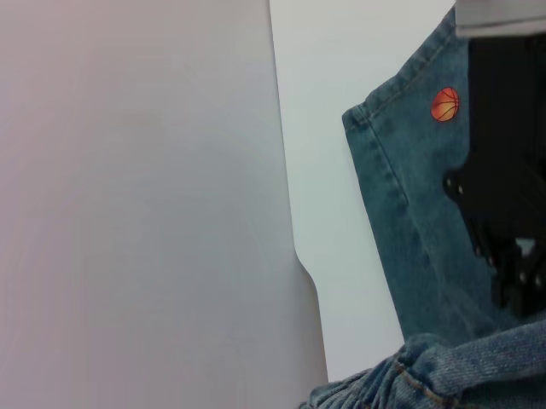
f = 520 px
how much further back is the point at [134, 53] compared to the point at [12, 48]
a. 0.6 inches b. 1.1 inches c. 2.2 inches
c
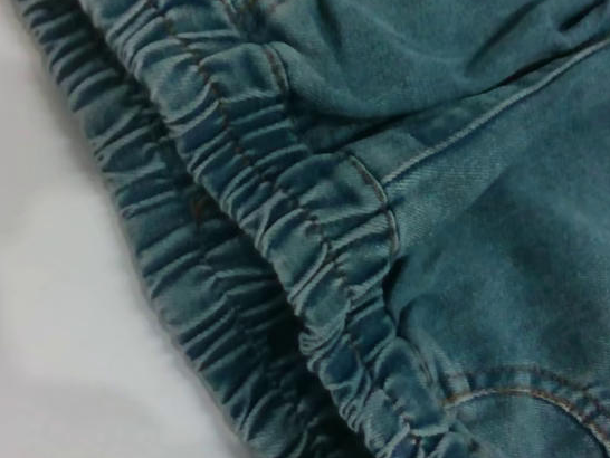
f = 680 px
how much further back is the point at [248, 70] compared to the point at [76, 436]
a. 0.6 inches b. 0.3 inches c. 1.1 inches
c
